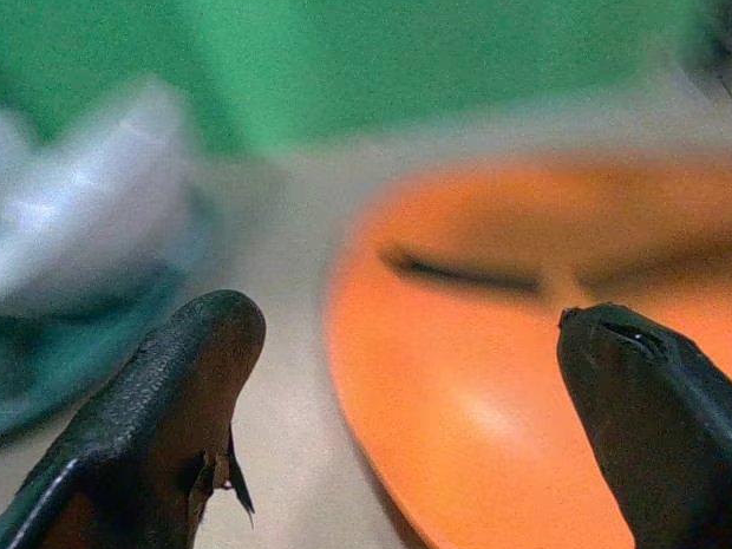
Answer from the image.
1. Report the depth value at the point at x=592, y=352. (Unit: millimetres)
85 millimetres.
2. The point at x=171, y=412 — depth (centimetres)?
6.3 centimetres.
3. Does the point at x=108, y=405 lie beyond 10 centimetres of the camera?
No.
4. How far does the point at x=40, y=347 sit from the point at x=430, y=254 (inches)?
8.9 inches.
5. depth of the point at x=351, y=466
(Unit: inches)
7.4 inches.
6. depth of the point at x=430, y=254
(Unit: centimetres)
26.4 centimetres.
